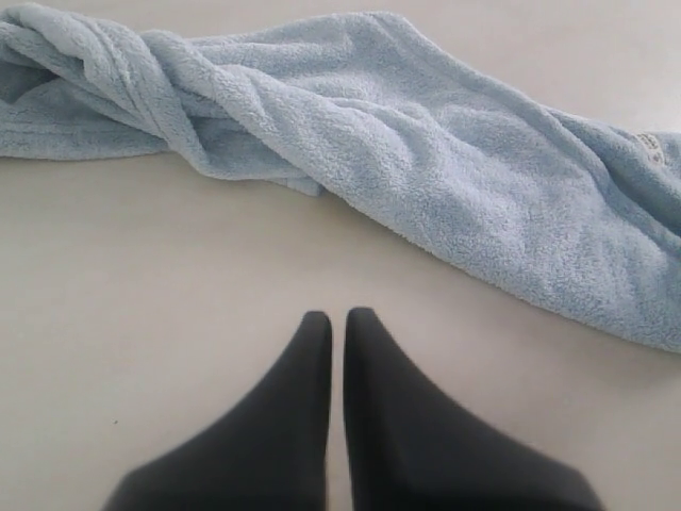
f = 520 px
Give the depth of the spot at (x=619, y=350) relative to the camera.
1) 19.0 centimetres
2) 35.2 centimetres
2

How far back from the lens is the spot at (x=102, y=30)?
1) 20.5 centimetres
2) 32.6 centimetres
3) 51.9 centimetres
2

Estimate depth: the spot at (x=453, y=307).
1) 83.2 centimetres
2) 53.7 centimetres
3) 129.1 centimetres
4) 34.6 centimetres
4

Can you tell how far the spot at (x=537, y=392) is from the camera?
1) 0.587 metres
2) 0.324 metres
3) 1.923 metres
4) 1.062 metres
2

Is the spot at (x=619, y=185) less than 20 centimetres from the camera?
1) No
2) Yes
1

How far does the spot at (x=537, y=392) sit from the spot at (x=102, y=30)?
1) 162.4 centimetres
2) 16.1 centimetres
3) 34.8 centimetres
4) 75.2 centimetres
3

